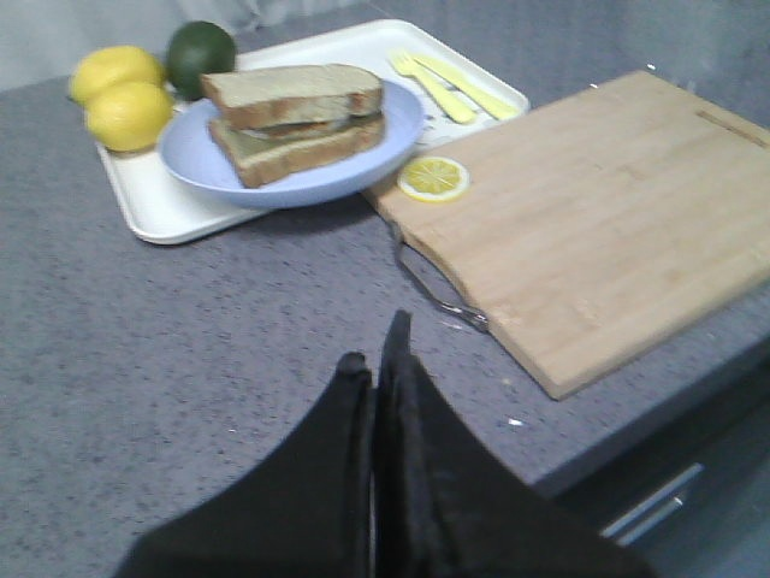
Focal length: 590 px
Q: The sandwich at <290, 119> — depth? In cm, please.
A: Its depth is about 45.5 centimetres.
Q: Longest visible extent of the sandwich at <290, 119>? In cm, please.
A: I'd put the sandwich at <290, 119> at 15.1 centimetres.
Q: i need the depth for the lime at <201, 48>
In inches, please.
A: 22.6 inches.
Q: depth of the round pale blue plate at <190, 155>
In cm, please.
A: That's 50.5 centimetres.
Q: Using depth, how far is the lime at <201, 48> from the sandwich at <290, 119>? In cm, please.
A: 18.5 centimetres
